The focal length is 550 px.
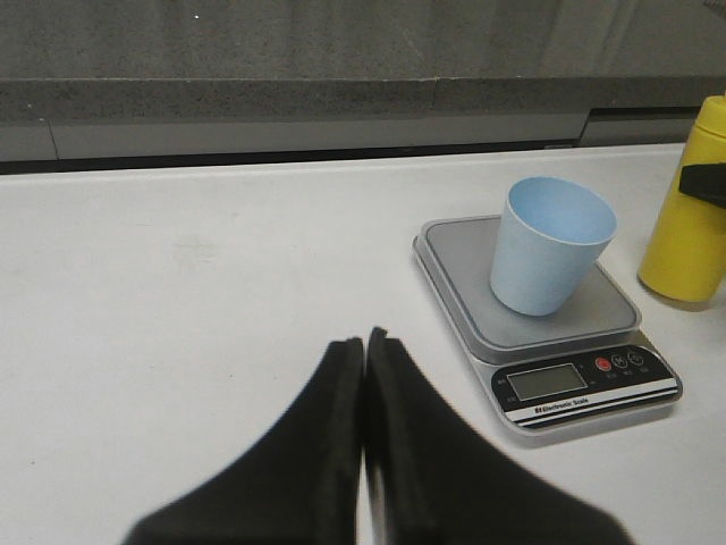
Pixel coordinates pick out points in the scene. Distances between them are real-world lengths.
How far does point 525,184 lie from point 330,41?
32.8cm

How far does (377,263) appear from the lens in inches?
19.58

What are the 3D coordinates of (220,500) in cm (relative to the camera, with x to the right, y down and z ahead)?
(-1.6, 2.8, 6.2)

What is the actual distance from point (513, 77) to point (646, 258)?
0.771ft

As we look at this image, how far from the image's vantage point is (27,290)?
0.430 metres

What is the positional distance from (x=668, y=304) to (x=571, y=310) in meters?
0.134

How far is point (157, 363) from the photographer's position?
0.392 metres

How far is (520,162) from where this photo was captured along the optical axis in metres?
0.660

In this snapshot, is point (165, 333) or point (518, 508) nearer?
point (518, 508)

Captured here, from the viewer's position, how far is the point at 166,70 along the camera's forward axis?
1.705 ft

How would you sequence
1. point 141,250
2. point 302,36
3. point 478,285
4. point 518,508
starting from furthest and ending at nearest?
point 302,36 > point 141,250 > point 478,285 > point 518,508

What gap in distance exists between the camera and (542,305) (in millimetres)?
403

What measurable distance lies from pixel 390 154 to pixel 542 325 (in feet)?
0.992

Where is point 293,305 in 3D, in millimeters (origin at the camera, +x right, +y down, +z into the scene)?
(-57, 47, 448)

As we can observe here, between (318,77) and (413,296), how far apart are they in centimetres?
23.9

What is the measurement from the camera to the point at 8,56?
0.508m

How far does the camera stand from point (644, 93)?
66.2 cm

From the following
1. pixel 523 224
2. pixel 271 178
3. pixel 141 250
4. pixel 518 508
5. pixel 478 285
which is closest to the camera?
pixel 518 508

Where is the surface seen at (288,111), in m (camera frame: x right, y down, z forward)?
(-0.075, -0.135, 0.556)

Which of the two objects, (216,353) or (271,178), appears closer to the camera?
(216,353)

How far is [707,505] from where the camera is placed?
0.357m

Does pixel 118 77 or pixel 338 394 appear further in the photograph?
pixel 118 77

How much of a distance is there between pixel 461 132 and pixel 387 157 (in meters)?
0.091
